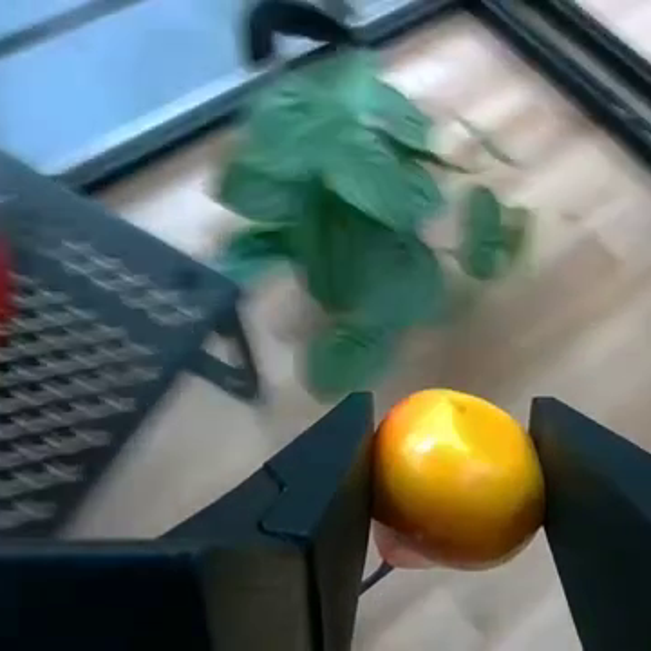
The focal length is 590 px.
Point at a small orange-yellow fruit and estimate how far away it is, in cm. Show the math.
Pixel: (460, 480)
Edge pixels: (457, 391), (457, 568)
Span in the image = 568 - 391 = 177 px
Actual span ≈ 2.8 cm
Distance = focal length · actual span / span in the image = 590 · 2.8 / 177 = 9.3 cm
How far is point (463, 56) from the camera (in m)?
0.519
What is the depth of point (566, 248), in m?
0.447
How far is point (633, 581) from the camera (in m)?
0.068
